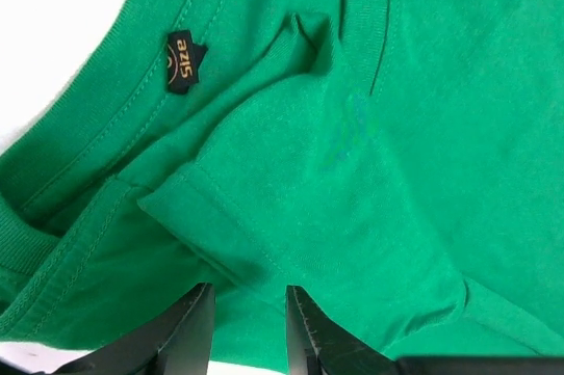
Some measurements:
Where in the image can you see the black woven size label? If something is missing from the image, reply can't see it.
(184, 63)
